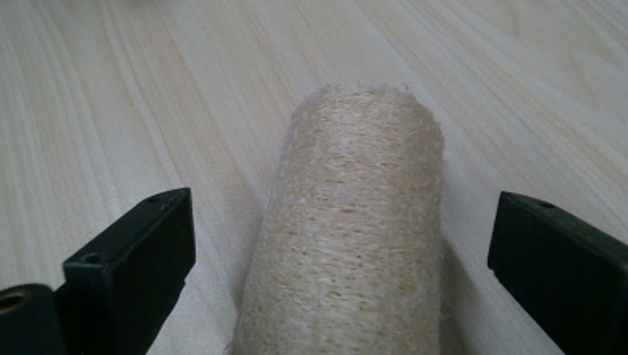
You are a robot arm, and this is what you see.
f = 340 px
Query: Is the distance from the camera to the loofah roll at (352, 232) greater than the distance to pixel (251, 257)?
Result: No.
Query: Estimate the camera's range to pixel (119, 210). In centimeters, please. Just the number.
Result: 13
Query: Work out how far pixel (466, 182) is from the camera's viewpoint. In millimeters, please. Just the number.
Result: 124
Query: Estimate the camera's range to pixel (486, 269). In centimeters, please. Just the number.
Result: 11
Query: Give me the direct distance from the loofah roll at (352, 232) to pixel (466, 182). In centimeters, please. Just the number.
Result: 7
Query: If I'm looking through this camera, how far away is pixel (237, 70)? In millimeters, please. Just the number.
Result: 149
